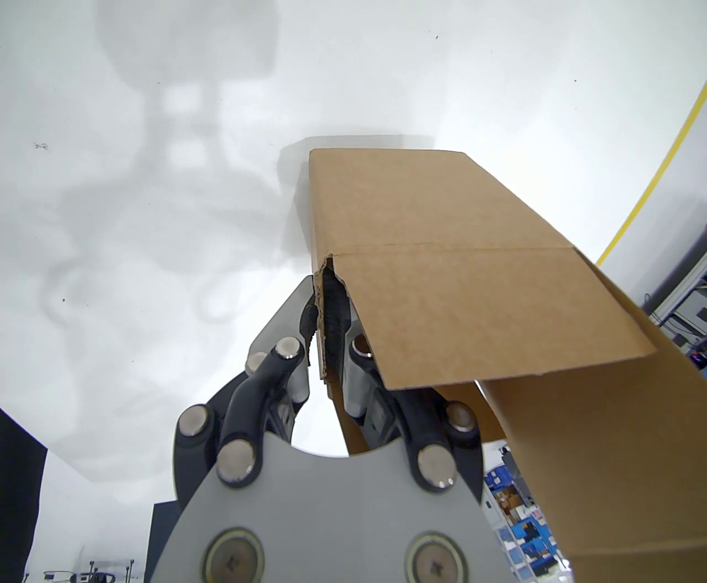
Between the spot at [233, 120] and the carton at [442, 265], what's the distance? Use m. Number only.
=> 0.12
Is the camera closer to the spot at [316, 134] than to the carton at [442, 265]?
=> No
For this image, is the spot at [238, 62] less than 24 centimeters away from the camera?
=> Yes
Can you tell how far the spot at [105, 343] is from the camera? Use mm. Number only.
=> 180
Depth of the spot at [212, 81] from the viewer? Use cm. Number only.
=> 11
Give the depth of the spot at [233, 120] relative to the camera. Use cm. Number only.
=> 13
